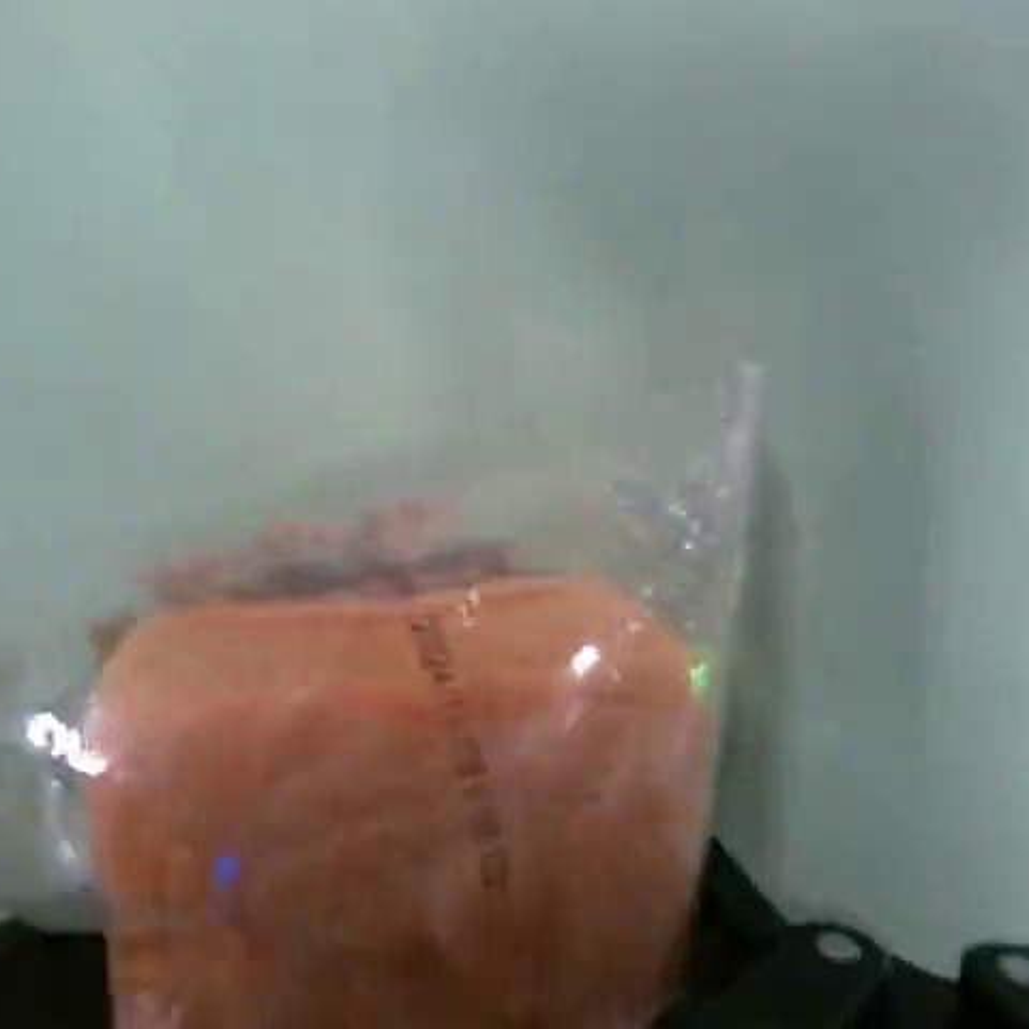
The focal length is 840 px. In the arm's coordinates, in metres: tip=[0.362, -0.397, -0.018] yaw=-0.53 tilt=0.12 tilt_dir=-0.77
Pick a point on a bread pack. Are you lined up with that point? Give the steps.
Bread pack: at (404, 794)
Going straight down, the gripper lands at: (405, 796)
Error right in the picture: about -0.002 m
Error up in the picture: about 0.025 m
Picture right, in the arm's axes = (cos(yaw), sin(yaw)) = (cos(-0.53), sin(-0.53)) = (0.863, -0.506)
Picture up, in the arm's axes = (-sin(yaw), cos(yaw)) = (0.506, 0.863)
Move = error right * picture right + error up * picture up = -0.002 * (0.863, -0.506) + 0.025 * (0.506, 0.863) = (0.011, 0.023) m
Goal = tip + move = (0.362, -0.397) + (0.011, 0.023) = (0.373, -0.374) m
Length of the move = sqrt(0.011^2 + 0.023^2) = 0.025 m
Lined up (within 0.02 m)? 0.025 >= 0.02, so no
